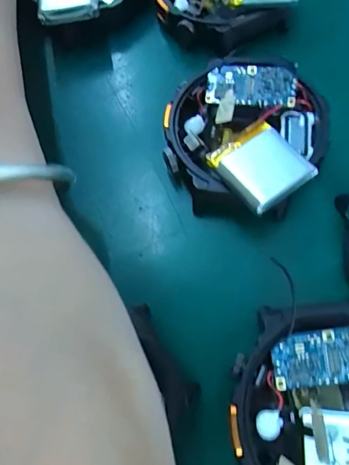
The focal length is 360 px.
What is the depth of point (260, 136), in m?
0.101
